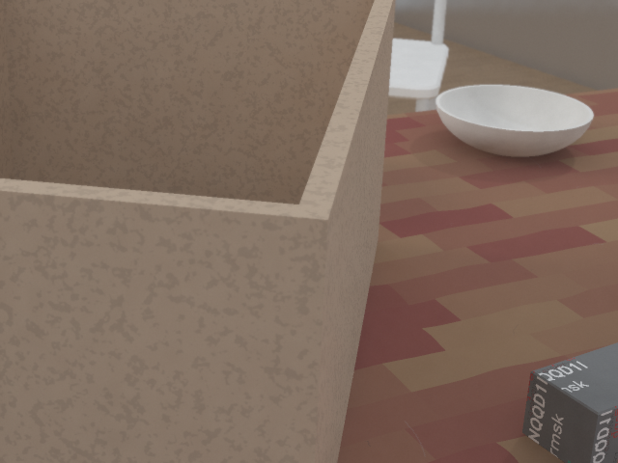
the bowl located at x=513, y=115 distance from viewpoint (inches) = 40.0
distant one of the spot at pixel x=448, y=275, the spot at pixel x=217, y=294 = spot at pixel x=448, y=275
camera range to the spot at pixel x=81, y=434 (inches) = 16.0
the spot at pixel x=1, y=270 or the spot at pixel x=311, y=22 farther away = spot at pixel x=311, y=22
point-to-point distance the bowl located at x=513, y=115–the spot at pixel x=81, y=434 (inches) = 27.0
